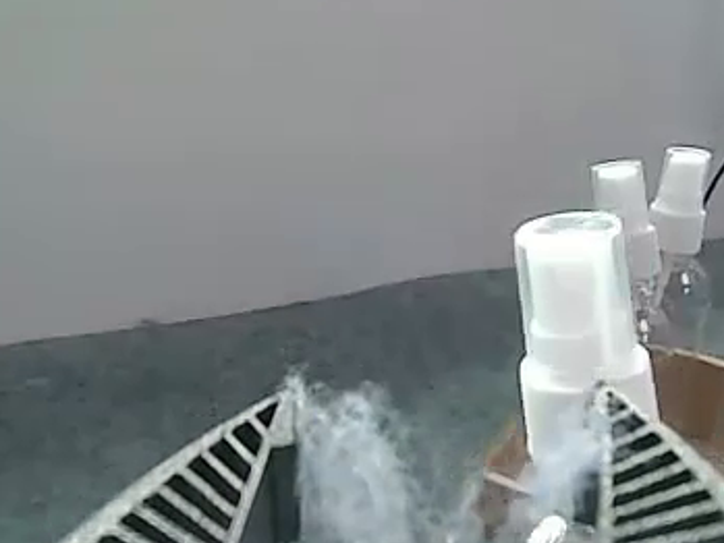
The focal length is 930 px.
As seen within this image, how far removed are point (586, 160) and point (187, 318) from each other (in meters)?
0.285

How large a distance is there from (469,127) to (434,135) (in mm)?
25

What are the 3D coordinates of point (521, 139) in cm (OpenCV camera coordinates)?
(10.0, -8.3, 58.6)

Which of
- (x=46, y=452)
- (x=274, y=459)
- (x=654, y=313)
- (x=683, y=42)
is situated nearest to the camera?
(x=274, y=459)

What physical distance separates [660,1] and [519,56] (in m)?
0.110

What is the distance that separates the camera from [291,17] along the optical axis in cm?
47.6

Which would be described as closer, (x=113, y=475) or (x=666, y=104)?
(x=113, y=475)

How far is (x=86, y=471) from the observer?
387 mm

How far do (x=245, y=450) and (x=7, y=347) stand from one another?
37.9cm

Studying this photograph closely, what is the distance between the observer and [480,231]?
1.966 ft

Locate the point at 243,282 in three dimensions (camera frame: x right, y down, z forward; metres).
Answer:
(-0.066, 0.006, 0.521)

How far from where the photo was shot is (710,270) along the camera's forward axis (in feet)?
2.156

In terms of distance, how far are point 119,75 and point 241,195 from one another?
93 mm

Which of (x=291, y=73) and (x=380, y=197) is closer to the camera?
(x=291, y=73)

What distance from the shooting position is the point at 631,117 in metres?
0.624

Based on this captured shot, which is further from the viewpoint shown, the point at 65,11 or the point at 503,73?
the point at 503,73

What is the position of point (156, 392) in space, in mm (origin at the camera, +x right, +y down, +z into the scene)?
(-99, 58, 449)

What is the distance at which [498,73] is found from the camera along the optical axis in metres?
0.556

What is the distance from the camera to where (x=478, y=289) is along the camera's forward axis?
598 mm

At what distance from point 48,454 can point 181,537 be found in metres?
0.317

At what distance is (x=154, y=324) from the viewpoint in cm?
50.2

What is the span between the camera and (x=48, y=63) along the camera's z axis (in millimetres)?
424

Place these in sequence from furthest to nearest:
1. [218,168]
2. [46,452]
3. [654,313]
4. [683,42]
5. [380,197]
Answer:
[683,42]
[380,197]
[218,168]
[46,452]
[654,313]
